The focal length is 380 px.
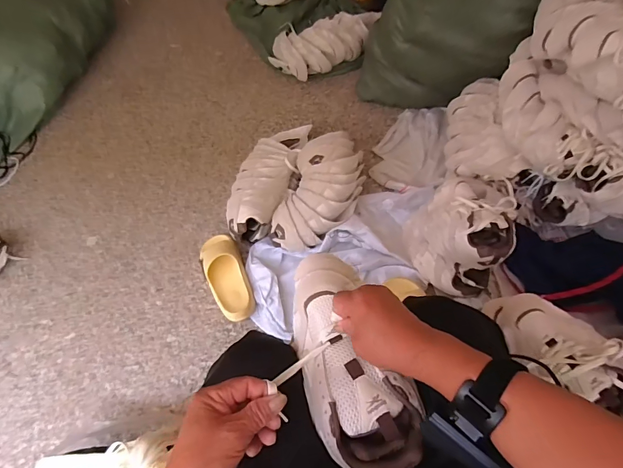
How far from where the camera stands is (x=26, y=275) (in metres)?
1.015

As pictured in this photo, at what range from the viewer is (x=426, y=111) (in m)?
1.242

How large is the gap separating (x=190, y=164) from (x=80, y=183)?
1.199 feet

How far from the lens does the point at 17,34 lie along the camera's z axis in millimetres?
1249

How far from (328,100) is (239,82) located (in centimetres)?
36.1

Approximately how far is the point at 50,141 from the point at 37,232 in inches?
15.93

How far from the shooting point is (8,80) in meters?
1.216

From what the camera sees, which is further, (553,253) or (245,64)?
(245,64)

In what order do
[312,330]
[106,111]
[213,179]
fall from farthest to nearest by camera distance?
[106,111] > [213,179] > [312,330]

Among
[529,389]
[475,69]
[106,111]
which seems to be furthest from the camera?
[106,111]

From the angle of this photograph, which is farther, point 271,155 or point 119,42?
point 119,42

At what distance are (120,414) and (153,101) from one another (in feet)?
3.564

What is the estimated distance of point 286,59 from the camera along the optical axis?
1357 millimetres

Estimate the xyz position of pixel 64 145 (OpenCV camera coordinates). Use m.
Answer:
(-0.867, -0.311, 1.311)

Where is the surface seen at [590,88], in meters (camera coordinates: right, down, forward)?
(0.500, -0.261, 0.681)

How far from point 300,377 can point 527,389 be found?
9.09 inches

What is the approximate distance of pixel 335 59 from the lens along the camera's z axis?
4.378 ft

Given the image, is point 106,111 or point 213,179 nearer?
point 213,179

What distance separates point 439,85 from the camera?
1137 millimetres

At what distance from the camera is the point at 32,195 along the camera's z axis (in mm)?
1176

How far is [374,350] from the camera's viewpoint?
1.178 feet

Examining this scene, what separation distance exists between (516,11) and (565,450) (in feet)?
2.963

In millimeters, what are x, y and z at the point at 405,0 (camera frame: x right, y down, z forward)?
(241, -596, 968)
